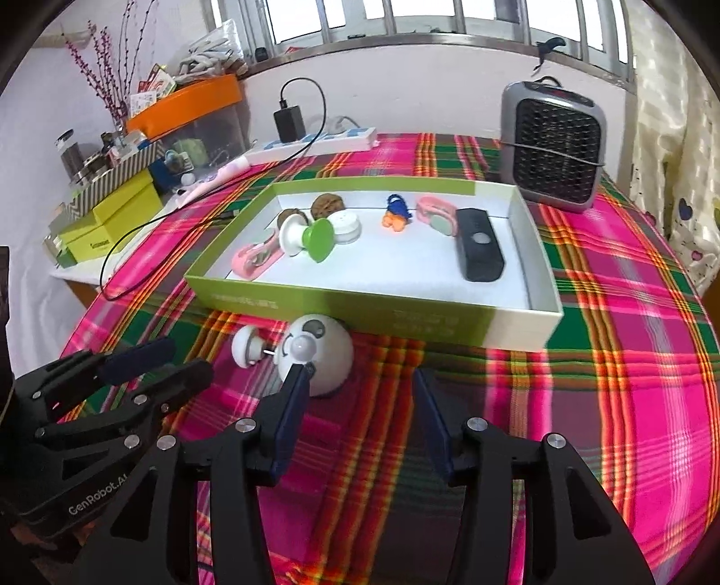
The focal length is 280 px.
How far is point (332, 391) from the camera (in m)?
0.140
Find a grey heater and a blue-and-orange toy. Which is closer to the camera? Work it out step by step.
Grey heater: at (553, 128), depth ≈ 17.3 cm
Blue-and-orange toy: at (396, 218), depth ≈ 22.2 cm
Comparison: 17.3 < 22.2
Closer: grey heater
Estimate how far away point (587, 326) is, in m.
0.138
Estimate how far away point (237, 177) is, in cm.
42.4
